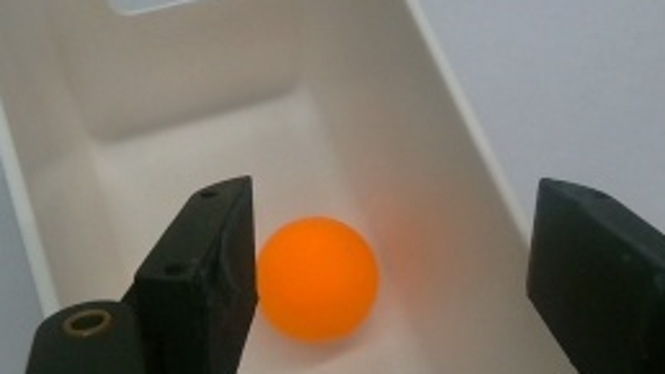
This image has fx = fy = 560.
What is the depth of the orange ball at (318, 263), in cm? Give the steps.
Physical span ≈ 4.2 cm
Edges: (318, 217), (318, 344)
Span in pixels = 344 - 217 = 127 px
Depth = focal length × physical span / span in pixels = 560 × 4.2 / 127 = 18.5 cm
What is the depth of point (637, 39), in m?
0.269
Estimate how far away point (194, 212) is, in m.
0.090
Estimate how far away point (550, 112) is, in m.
0.249
